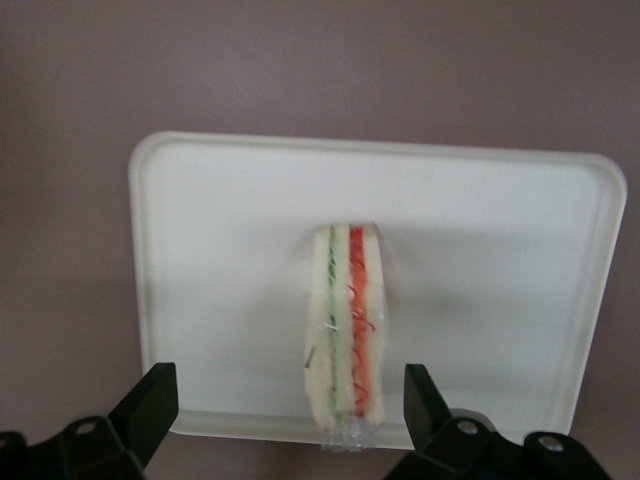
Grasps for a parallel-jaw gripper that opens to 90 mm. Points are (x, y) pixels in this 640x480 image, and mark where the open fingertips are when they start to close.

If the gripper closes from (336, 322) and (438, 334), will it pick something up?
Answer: No

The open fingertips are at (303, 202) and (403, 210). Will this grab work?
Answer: No

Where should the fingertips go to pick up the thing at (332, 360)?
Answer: [[292, 327], [397, 333]]

